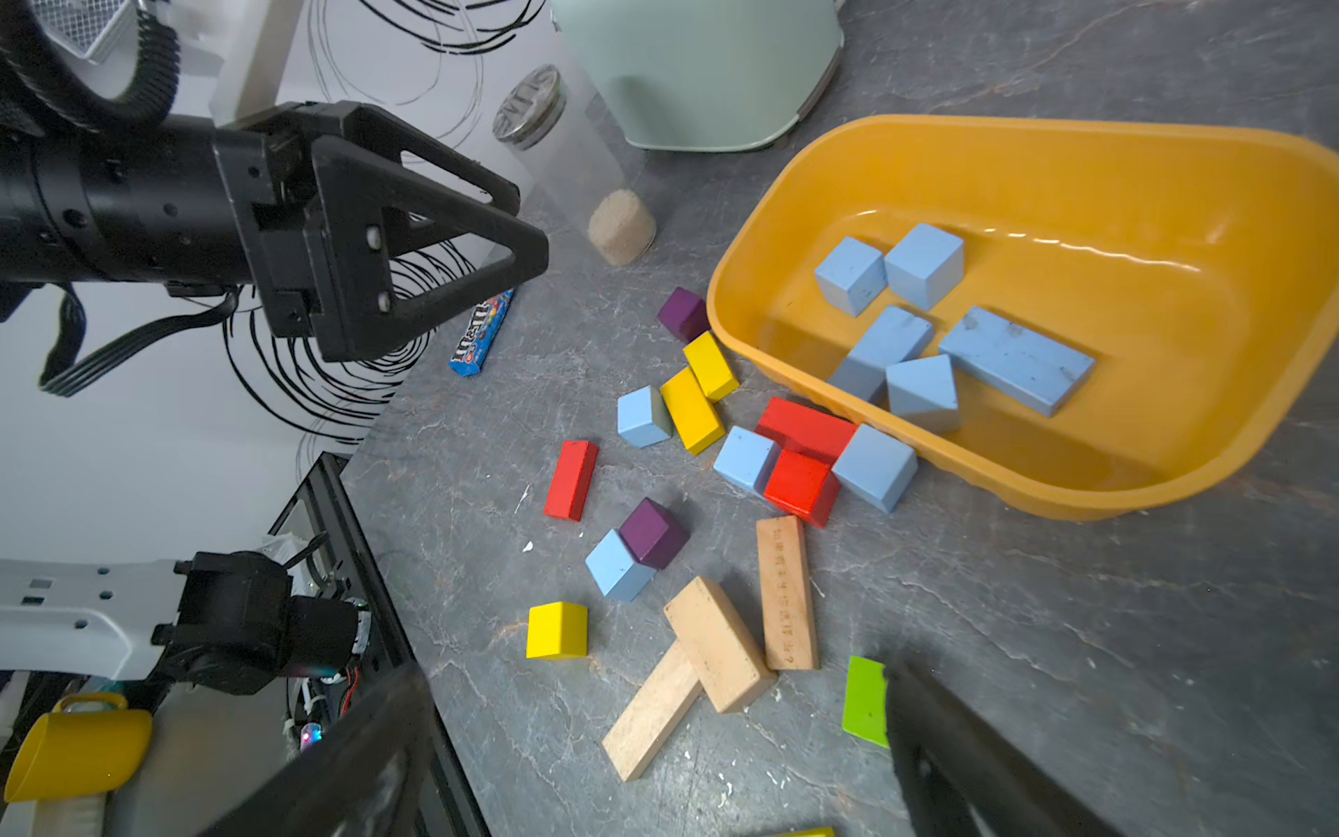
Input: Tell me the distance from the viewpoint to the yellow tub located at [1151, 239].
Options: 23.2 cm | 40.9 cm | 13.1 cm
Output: 23.2 cm
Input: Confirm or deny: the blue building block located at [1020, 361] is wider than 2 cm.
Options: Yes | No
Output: Yes
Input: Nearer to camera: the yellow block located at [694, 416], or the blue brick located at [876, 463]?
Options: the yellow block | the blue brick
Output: the blue brick
